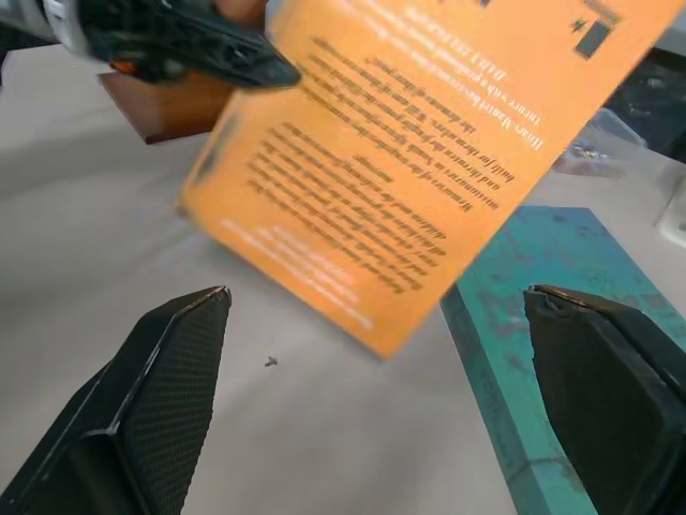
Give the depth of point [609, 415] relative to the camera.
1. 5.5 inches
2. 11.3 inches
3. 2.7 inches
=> 3.
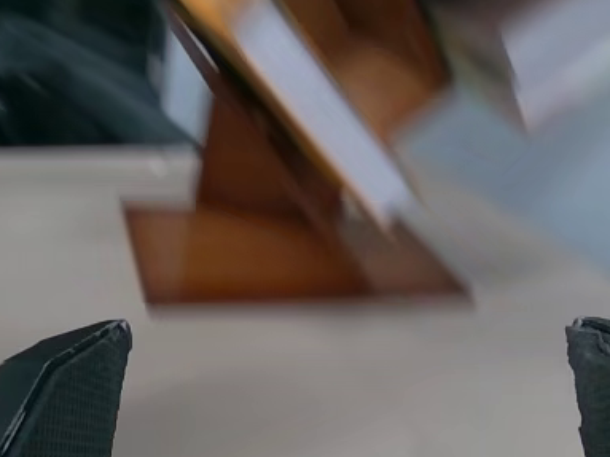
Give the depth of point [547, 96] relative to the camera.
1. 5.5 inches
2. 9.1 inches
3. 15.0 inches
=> 3.
